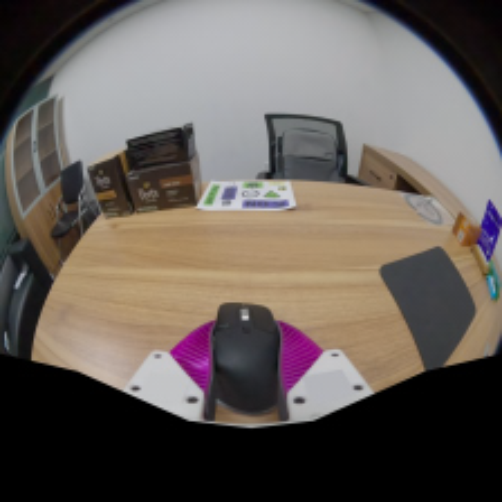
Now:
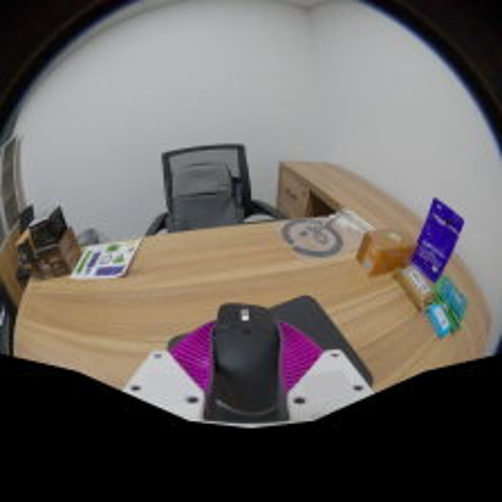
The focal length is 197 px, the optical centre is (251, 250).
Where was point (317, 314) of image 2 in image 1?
[448, 260]
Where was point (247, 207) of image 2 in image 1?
[346, 179]
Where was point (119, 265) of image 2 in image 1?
[278, 200]
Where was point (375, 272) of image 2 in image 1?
[464, 243]
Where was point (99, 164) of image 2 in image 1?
[170, 123]
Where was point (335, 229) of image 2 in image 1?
[434, 207]
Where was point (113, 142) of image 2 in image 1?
[188, 102]
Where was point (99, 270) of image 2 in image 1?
[247, 202]
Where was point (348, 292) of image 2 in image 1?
[455, 251]
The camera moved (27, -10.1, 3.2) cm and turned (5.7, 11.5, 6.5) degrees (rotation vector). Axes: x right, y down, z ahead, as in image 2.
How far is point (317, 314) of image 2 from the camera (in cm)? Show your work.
Same point in image 1: (448, 260)
Lens distortion: too large to triangulate
Estimated depth ≈ 30.0 cm
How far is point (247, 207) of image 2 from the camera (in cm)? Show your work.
Same point in image 1: (346, 179)
Lens distortion: too large to triangulate
Estimated depth ≈ 97.9 cm
